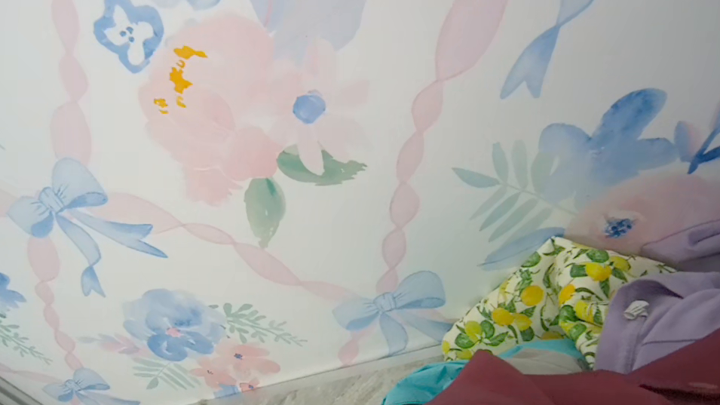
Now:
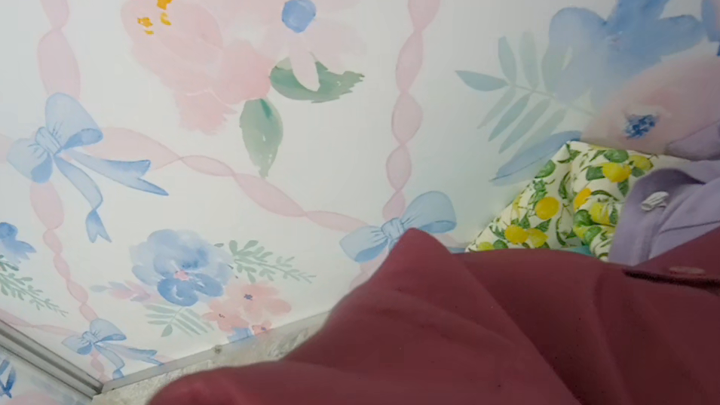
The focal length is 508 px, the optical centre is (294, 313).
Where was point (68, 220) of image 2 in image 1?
[63, 274]
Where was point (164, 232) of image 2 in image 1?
[160, 291]
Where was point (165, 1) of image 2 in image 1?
[182, 86]
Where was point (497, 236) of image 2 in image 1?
[484, 316]
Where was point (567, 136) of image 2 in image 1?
[552, 231]
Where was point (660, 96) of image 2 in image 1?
[637, 203]
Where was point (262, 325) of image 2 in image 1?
[250, 383]
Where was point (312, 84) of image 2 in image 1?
[317, 169]
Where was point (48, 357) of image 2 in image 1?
[27, 403]
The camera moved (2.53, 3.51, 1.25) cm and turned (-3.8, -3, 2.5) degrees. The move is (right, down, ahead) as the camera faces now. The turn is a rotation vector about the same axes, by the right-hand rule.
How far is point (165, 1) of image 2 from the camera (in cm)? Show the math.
Match in image 1: (182, 86)
Lens distortion: small, but non-square pixels can throw off triangulation
Depth ~ 44.6 cm
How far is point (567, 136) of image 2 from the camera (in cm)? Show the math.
Match in image 1: (552, 231)
Lens distortion: small, but non-square pixels can throw off triangulation
Depth ~ 48.8 cm
